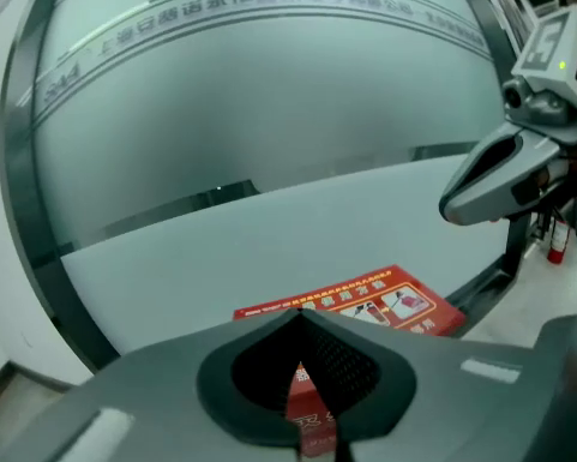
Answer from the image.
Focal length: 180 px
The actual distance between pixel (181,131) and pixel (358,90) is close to 43.2 centimetres.
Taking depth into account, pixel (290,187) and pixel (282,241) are 12.7 centimetres apart.
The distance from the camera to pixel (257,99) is 34.1 centimetres.
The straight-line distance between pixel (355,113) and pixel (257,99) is 23.9 centimetres.
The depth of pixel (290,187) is 41.2 centimetres.
